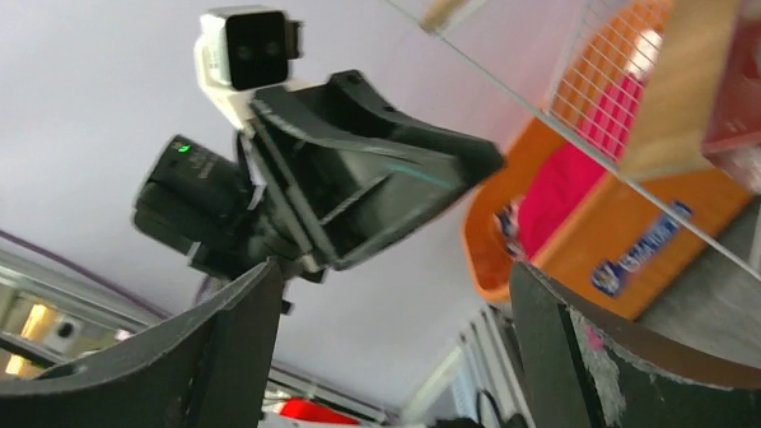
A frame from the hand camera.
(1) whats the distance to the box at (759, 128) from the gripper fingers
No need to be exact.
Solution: 17 cm
